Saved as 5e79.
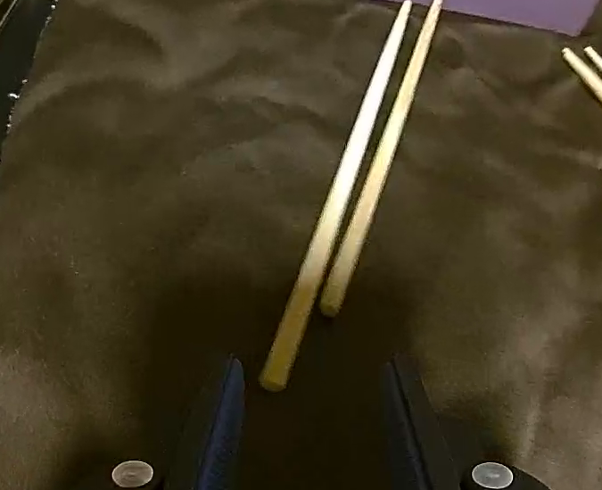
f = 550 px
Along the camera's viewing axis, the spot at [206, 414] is 0.10 meters out.
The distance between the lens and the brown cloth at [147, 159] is 0.19 meters.
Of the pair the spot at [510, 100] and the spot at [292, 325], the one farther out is the spot at [510, 100].
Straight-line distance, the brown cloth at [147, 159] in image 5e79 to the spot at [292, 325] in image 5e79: 0.08 meters.
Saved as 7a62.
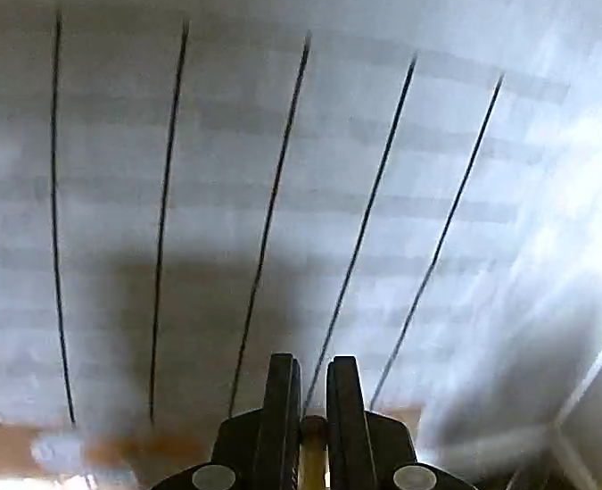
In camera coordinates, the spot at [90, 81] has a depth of 0.16 meters.
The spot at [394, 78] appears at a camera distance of 0.19 meters.
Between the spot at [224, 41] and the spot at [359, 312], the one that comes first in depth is the spot at [224, 41].
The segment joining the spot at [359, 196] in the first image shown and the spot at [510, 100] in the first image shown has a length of 0.12 meters.
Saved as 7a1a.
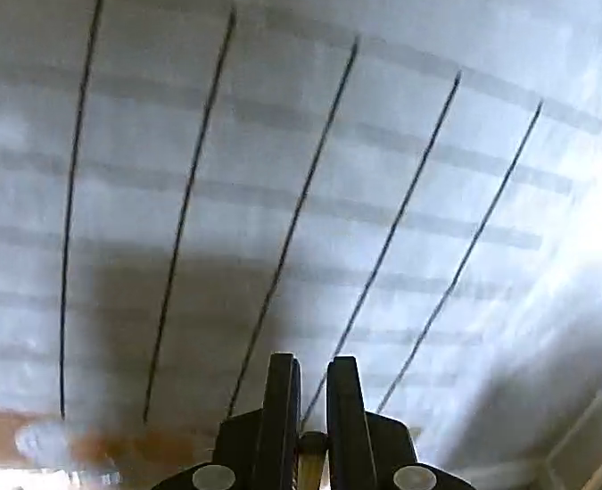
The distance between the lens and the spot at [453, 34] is 0.17 meters.
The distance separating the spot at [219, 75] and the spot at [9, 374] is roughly 0.16 meters.
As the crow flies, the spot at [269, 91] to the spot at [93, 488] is 0.23 meters.
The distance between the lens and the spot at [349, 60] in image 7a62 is 0.18 meters.
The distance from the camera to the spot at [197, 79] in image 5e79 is 0.23 meters.
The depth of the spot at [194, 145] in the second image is 0.19 meters.
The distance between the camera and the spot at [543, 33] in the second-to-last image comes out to 0.19 meters.
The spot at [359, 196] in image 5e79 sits 0.20 meters from the camera.
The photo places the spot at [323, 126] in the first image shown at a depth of 0.22 meters.
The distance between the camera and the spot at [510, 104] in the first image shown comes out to 0.26 meters.
